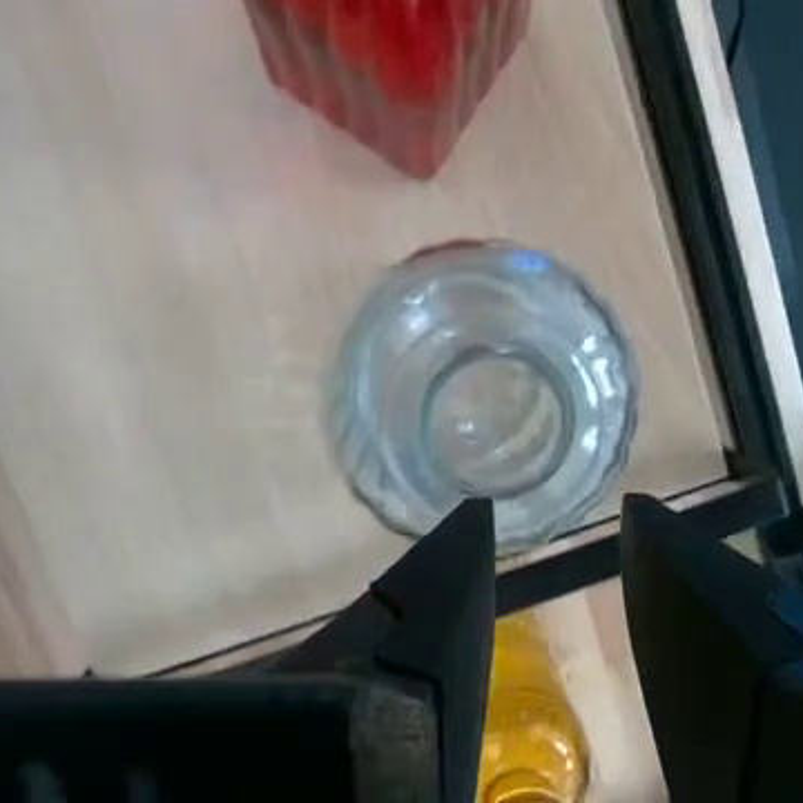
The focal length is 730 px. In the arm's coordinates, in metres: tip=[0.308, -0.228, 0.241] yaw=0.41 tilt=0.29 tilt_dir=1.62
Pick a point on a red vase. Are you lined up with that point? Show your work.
Red vase: pixel (391, 63)
Going straight down, the gripper lands at: (510, 459)
Error right in the picture ≈ -0.026 m
Error up in the picture ≈ 0.079 m
Picture right, in the arm's axes = (cos(yaw), sin(yaw)) = (cos(0.41), sin(0.41)) = (0.917, 0.399)
Picture up, in the arm's axes = (-sin(yaw), cos(yaw)) = (-0.399, 0.917)
Move = error right · picture right + error up · picture up = -0.026 · (0.917, 0.399) + 0.079 · (-0.399, 0.917) = (-0.055, 0.062) m
New position = tip + move = (0.308, -0.228) + (-0.055, 0.062) = (0.253, -0.166) m
Distance to move = √((-0.055)² + 0.062²) = 0.083 m
Lined up (within 0.02 m)? 0.083 ≥ 0.02, so no
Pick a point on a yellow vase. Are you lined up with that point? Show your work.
Yellow vase: pixel (534, 743)
Going straight down, the gripper lands at: (510, 459)
Error right in the picture ≈ 0.024 m
Error up in the picture ≈ -0.131 m
Picture right, in the arm's axes = (cos(yaw), sin(yaw)) = (cos(0.41), sin(0.41)) = (0.917, 0.399)
Picture up, in the arm's axes = (-sin(yaw), cos(yaw)) = (-0.399, 0.917)
Move = error right · picture right + error up · picture up = 0.024 · (0.917, 0.399) + (-0.131) · (-0.399, 0.917) = (0.074, -0.111) m
New position = tip + move = (0.308, -0.228) + (0.074, -0.111) = (0.382, -0.339) m
Distance to move = √(0.074² + (-0.111)²) = 0.133 m
Lined up (within 0.02 m)? 0.133 ≥ 0.02, so no
